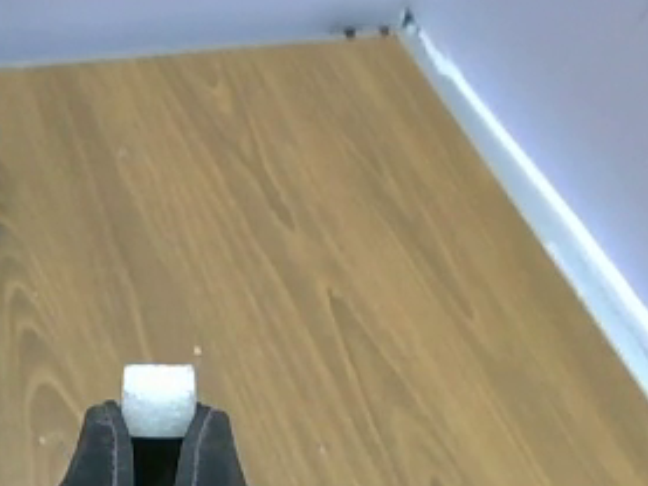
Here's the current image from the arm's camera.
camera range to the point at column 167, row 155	57 centimeters.
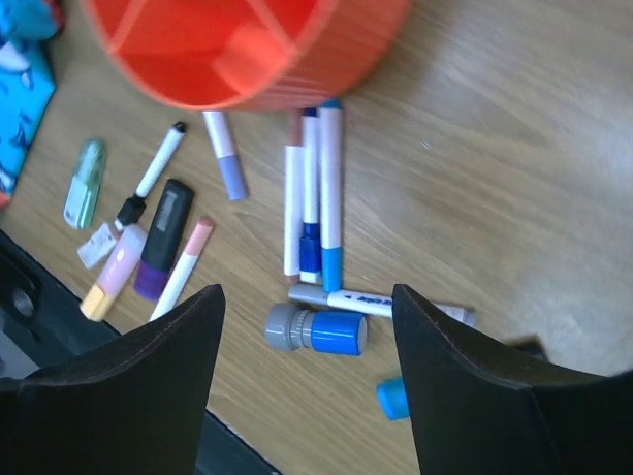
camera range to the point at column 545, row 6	19 centimeters.
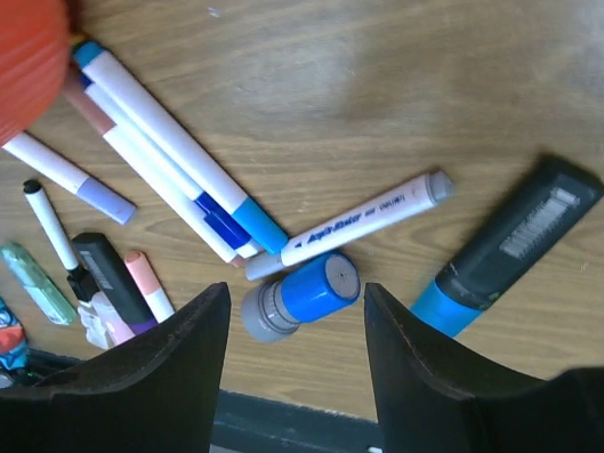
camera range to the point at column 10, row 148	24 centimeters.
